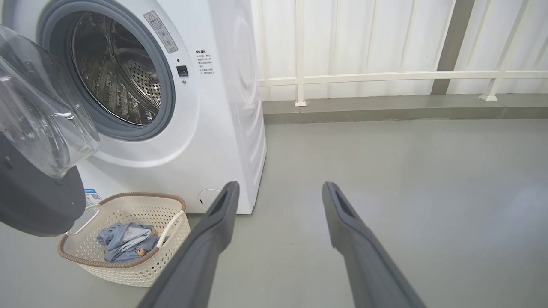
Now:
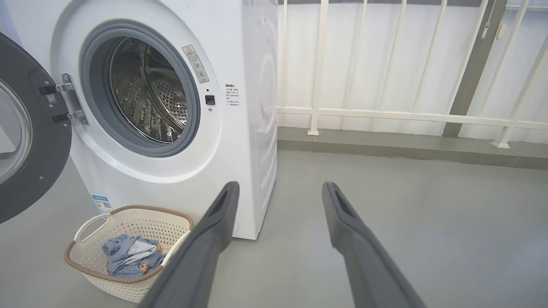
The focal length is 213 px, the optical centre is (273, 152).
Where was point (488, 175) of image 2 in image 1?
[477, 128]
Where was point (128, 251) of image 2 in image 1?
[123, 238]
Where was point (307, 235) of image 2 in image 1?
[302, 204]
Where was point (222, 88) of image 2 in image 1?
[193, 55]
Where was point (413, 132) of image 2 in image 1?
[401, 94]
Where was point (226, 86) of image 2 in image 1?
[196, 53]
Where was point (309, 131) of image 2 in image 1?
[296, 103]
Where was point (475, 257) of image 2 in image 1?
[468, 206]
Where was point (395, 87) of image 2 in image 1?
[381, 48]
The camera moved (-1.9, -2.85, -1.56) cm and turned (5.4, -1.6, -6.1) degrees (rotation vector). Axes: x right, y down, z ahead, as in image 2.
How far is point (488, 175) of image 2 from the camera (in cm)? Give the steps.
Same point in image 1: (477, 128)
Lens distortion: too large to triangulate
Depth ≈ 101.1 cm
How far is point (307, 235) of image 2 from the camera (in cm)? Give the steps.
Same point in image 1: (302, 204)
Lens distortion: small
With the camera's turn undone = (302, 204) rotated by (-5.4, 1.6, 6.1) degrees = (302, 229)
Parallax in y = 229 - 235 = -6 px, too small to triangulate
Depth ≈ 70.7 cm
